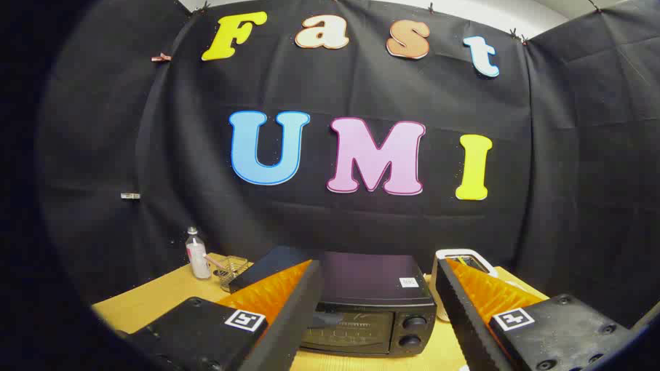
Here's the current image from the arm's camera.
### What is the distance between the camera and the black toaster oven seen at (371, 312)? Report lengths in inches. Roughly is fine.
Somewhere near 11 in.

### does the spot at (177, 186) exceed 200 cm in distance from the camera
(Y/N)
N

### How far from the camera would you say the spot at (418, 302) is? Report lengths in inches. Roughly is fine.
Estimated at 11 in.

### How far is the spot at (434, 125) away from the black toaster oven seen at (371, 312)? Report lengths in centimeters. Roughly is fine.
About 82 cm.

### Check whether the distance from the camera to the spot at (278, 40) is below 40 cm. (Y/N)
N

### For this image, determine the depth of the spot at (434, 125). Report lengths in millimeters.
Maybe 847 mm.

